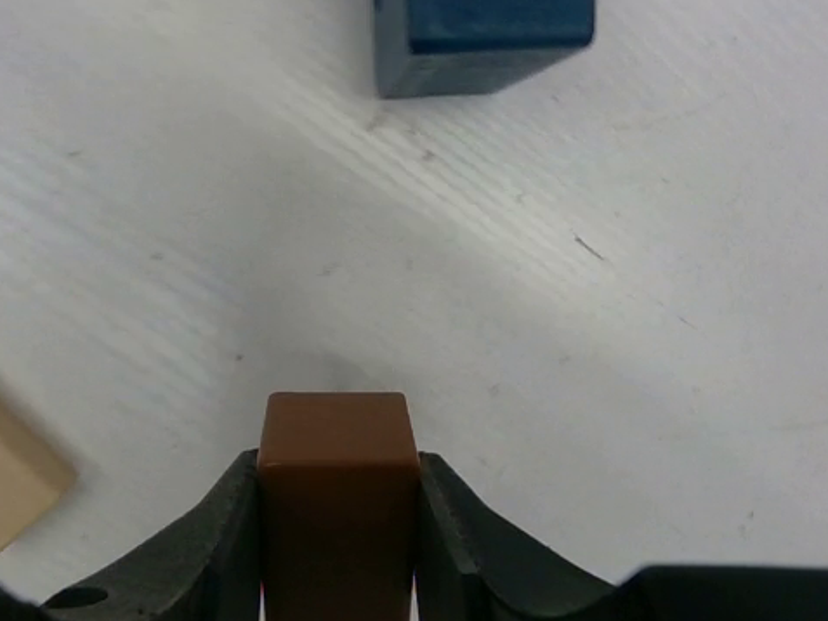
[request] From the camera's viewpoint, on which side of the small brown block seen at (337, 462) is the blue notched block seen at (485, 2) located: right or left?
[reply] Right
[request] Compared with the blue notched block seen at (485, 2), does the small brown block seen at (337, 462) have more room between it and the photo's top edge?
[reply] Yes
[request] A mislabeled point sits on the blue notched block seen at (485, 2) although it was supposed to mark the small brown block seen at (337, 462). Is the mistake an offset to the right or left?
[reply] Right
